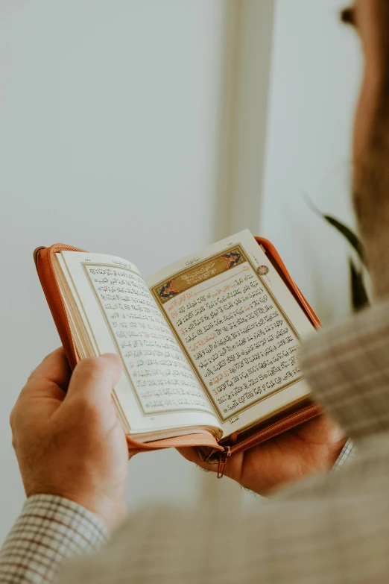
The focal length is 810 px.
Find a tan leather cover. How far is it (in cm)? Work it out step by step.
Location: (190, 438)
Edges: (38, 275), (295, 425)
Span in pixels = √((295 - 38)² + (425 - 275)²) = 298 px
Physical span ≈ 18.9 cm
Depth = focal length × physical span / span in pixels = 810 × 18.9 / 298 = 51.4 cm
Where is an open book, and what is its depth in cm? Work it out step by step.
Location: (191, 338)
Edges: (42, 282), (308, 387)
Span in pixels = √((308 - 42)² + (387 - 282)²) = 286 px
Physical span ≈ 20.1 cm
Depth = focal length × physical span / span in pixels = 810 × 20.1 / 286 = 56.9 cm
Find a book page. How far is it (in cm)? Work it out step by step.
Location: (236, 329)
Edges: (203, 250), (270, 412)
Span in pixels = √((270 - 203)² + (412 - 250)²) = 175 px
Physical span ≈ 12.9 cm
Depth = focal length × physical span / span in pixels = 810 × 12.9 / 175 = 59.7 cm
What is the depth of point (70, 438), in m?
0.449
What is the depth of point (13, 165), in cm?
72.9
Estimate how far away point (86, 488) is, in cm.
43.7
